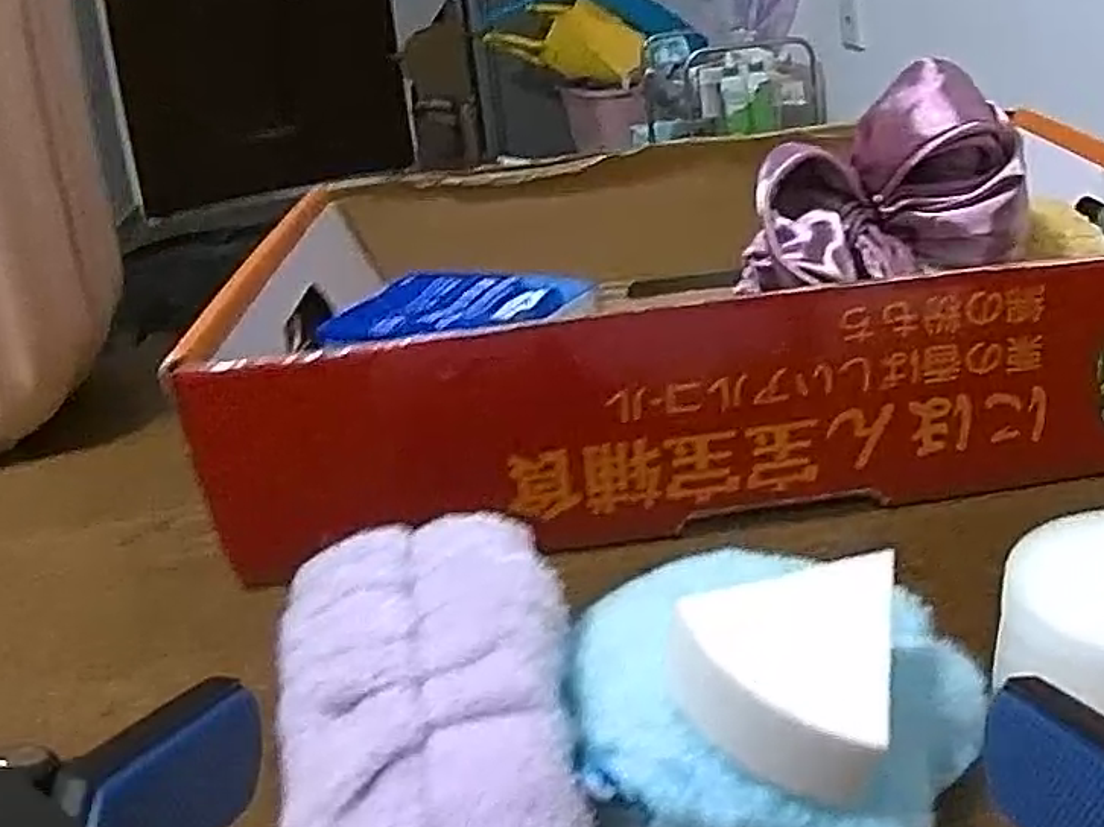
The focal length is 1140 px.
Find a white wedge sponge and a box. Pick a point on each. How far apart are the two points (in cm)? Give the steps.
White wedge sponge: at (791, 680), depth ≈ 17.6 cm
Box: at (738, 399), depth ≈ 30.1 cm
Gap across the image ≈ 4.6 cm
Depth gap = 30.1 - 17.6 = 12.5 cm
Straight-line distance = sqrt(gap across the image^2 + depth gap^2) = sqrt(4.6^2 + 12.5^2) = 13.3 cm
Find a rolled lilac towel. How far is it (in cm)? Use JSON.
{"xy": [428, 709], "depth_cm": 19.6}
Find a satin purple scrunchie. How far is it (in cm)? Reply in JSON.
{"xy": [884, 193], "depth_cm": 34.2}
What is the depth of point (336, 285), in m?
0.451
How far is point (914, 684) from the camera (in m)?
0.201
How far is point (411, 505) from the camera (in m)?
0.308
